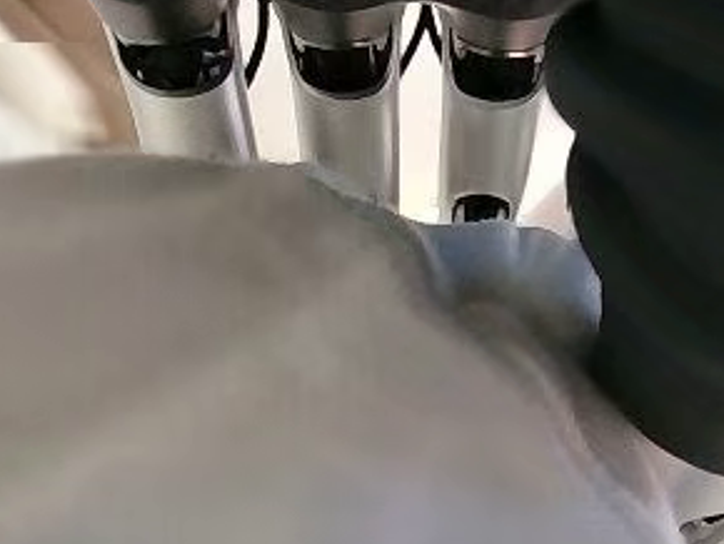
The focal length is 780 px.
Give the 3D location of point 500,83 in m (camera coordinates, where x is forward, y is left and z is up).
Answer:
(0.111, -0.019, 0.025)

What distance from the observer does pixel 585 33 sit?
66 millimetres

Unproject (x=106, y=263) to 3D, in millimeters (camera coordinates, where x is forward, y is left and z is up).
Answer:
(114, 36, 1)

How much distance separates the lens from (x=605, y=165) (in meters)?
0.075

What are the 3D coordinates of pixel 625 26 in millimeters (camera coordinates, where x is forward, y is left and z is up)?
(62, -20, 18)

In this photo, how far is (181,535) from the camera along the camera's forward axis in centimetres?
9.4

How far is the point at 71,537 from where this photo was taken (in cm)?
9.9

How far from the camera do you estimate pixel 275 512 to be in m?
0.091

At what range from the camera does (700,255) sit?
0.069 metres

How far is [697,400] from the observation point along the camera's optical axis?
0.258 feet

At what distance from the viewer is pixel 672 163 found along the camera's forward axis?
0.065 metres

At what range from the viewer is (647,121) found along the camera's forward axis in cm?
6.5
